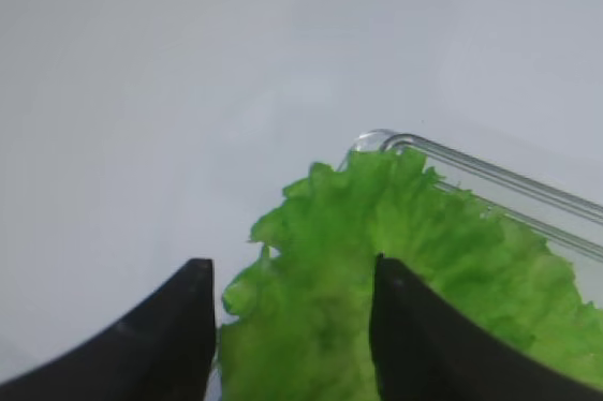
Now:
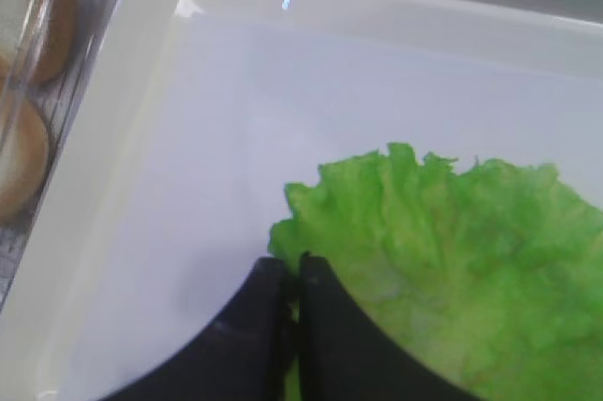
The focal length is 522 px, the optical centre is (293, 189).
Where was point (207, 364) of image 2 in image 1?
on the gripper
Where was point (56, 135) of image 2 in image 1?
out of view
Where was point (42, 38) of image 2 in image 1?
out of view
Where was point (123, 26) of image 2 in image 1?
out of view
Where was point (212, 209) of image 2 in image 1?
out of view
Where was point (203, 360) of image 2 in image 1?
on the gripper
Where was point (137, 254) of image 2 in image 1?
out of view
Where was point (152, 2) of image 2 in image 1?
out of view
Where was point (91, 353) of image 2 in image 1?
out of view
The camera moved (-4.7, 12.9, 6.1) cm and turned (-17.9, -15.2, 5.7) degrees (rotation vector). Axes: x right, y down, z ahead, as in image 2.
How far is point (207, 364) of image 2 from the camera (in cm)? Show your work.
Same point in image 1: it moves with the camera, so can't triangulate
Estimated depth ≈ 7.3 cm
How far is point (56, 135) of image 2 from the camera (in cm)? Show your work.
Same point in image 1: out of view, so can't triangulate
Estimated depth ≈ 27.7 cm
